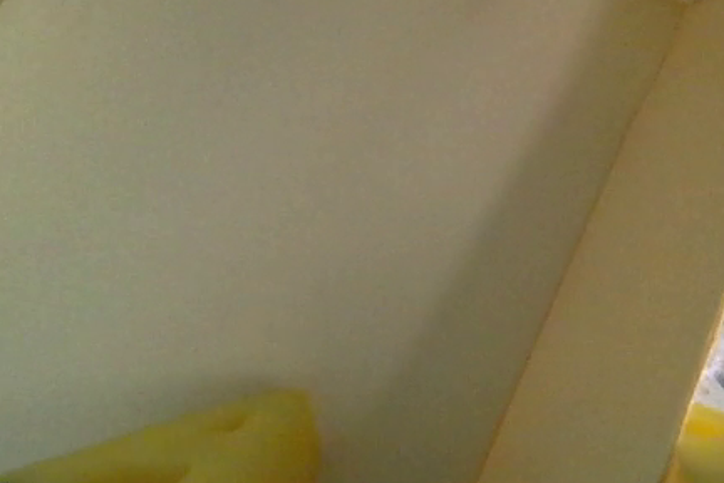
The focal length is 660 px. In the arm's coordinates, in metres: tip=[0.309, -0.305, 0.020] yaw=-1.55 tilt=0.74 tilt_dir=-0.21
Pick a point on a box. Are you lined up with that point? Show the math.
Box: at (287, 111)
Spot straight below the gripper: (450, 418)
Error right in the image ≈ -0.027 m
Error up in the image ≈ 0.049 m
Image right, in the arm's axes = (cos(yaw), sin(yaw)) = (cos(-1.55), sin(-1.55)) = (0.021, -1.000)
Image up, in the arm's axes = (-sin(yaw), cos(yaw)) = (1.000, 0.021)
Move = error right × image right + error up × image up = -0.027 × (0.021, -1.000) + 0.049 × (1.000, 0.021) = (0.048, 0.028) m
Goal = tip + move = (0.309, -0.305) + (0.048, 0.028) = (0.357, -0.277) m
Distance to move = √(0.048² + 0.028²) = 0.056 m
Lined up (within 0.02 m)? 0.056 ≥ 0.02, so no
